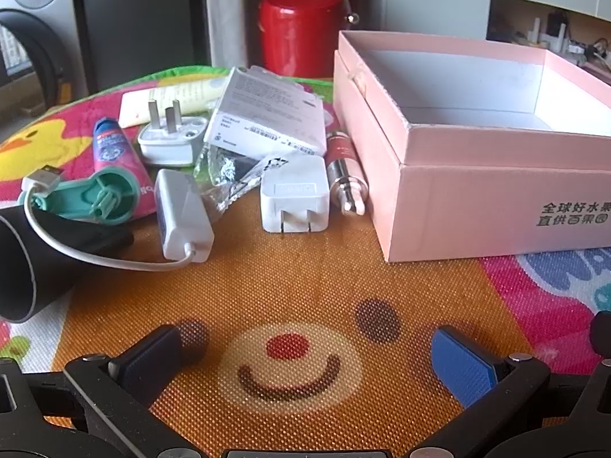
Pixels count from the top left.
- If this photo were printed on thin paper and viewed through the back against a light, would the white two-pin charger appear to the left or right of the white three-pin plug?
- left
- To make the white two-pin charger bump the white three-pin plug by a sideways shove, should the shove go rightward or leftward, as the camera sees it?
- leftward
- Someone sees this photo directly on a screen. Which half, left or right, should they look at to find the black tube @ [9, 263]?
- left
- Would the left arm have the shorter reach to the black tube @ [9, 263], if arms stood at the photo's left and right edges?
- yes
